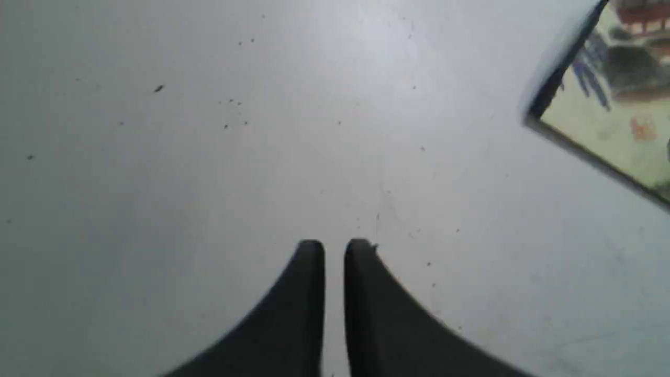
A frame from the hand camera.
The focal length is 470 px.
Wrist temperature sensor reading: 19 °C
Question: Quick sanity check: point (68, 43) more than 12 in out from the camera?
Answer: No

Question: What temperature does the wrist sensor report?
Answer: The wrist sensor reports a temperature of 19 °C.

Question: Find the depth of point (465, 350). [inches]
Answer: 2.7

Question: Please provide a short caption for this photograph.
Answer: A robot's dark gripper is poised above a pale, marked surface with a colourful patterned item at its upper right.

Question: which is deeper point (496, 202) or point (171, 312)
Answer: point (496, 202)

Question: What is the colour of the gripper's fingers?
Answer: Black or dark grey

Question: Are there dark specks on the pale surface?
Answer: Yes, several dark specks are scattered across the pale surface.

